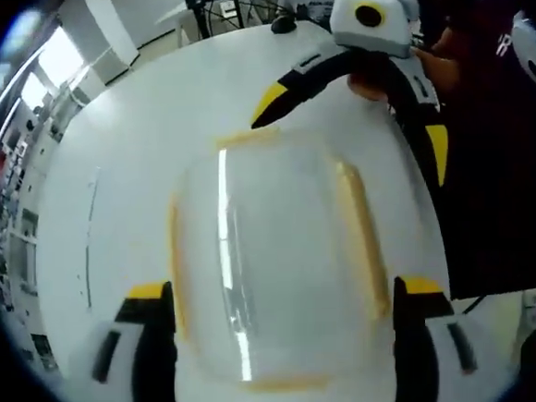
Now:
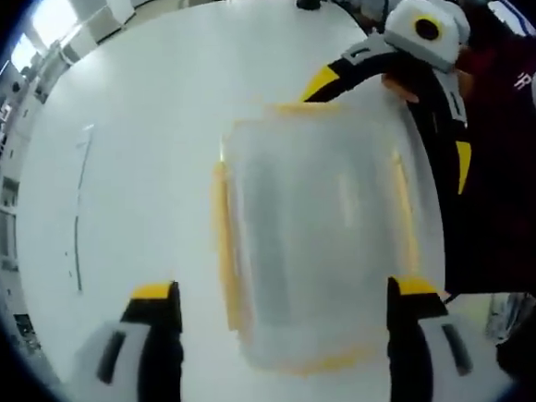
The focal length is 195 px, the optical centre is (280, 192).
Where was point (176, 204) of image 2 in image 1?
[164, 232]
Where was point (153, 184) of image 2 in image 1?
[147, 215]
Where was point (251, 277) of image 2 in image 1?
[229, 298]
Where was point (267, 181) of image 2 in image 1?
[240, 206]
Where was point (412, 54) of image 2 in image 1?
[365, 48]
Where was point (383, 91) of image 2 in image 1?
[359, 101]
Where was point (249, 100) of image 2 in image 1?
[225, 131]
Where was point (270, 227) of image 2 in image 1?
[244, 250]
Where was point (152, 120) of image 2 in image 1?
[145, 159]
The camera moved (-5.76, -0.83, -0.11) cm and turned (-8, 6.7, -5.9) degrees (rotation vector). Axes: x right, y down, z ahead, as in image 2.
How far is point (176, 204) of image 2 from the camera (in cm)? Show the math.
Match in image 1: (164, 232)
Lens distortion: too large to triangulate
Estimated depth: about 20.5 cm
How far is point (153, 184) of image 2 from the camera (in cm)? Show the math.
Match in image 1: (147, 215)
Lens distortion: too large to triangulate
Estimated depth: about 20.9 cm
